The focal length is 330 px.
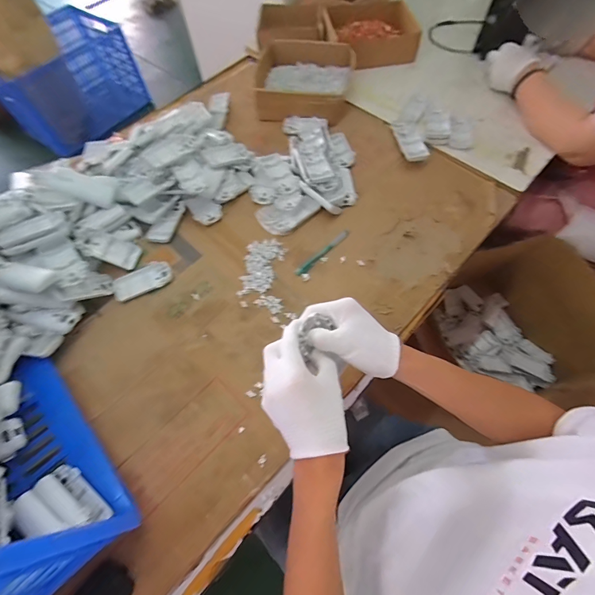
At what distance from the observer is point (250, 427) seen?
0.466 m

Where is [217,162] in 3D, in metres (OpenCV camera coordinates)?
(-0.157, -0.264, 0.646)

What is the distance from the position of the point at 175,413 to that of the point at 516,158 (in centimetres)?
77.2

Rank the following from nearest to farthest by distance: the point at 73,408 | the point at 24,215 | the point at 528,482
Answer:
the point at 528,482, the point at 73,408, the point at 24,215

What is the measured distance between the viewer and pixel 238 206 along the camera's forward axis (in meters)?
0.638

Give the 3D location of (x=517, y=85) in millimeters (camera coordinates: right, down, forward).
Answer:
(441, -426, 663)

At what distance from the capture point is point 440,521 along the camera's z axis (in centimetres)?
36.5

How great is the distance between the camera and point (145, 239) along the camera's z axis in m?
0.603

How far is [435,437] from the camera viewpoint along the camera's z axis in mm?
557

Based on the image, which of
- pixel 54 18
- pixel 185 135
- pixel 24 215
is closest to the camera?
pixel 24 215

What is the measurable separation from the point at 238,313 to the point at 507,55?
0.780 m

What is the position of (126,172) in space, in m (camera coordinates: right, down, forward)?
(-0.312, -0.229, 0.603)

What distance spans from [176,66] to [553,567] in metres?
2.481

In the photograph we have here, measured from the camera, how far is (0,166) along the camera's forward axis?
173.1 centimetres

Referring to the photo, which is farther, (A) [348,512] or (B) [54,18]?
(B) [54,18]

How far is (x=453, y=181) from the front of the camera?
25.32 inches

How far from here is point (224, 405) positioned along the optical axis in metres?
0.480

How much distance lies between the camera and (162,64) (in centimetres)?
193.2

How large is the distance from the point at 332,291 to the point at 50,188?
1.644 feet

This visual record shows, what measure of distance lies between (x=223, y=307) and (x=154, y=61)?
2090 millimetres

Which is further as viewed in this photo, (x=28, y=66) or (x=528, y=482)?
(x=28, y=66)

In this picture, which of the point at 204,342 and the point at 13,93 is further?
the point at 13,93

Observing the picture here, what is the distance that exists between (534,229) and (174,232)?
2.514 feet
